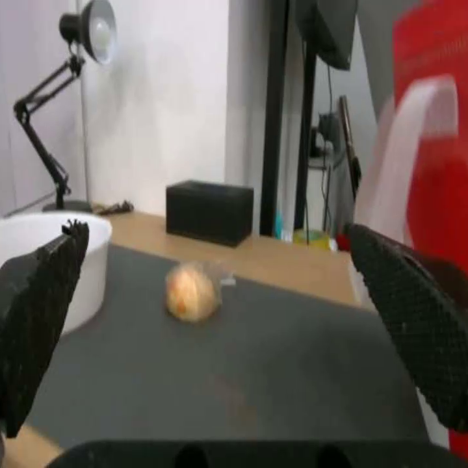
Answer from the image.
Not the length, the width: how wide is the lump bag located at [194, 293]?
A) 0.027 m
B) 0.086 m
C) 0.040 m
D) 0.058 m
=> B) 0.086 m
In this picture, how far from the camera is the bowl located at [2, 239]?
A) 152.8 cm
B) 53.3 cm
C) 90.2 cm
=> B) 53.3 cm
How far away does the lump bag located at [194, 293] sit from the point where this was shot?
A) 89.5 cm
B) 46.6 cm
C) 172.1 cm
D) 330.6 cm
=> B) 46.6 cm
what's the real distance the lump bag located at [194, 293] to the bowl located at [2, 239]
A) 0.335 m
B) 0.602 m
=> A) 0.335 m
